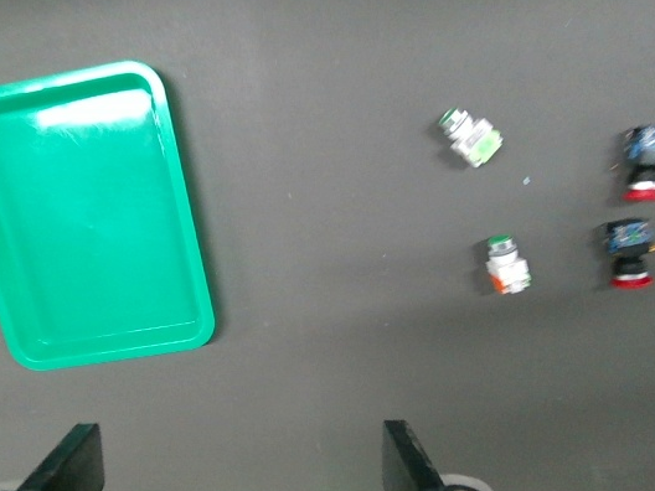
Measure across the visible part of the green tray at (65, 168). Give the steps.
Real size ≈ 32.9 cm
Edges: (43, 78), (104, 360)
Size in the image = sqrt((104 - 43)^2 + (360 - 78)^2) = 289 px
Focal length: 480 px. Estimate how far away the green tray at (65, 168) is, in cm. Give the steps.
Distance from the camera = focal length * real size / size in the image = 480 * 32.9 / 289 = 54.6 cm
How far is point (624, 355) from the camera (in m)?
0.589
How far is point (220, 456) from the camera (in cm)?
65.3
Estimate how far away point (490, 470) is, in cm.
63.9
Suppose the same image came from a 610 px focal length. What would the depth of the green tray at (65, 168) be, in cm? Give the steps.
Distance from the camera = focal length * real size / size in the image = 610 * 32.9 / 289 = 69.4 cm
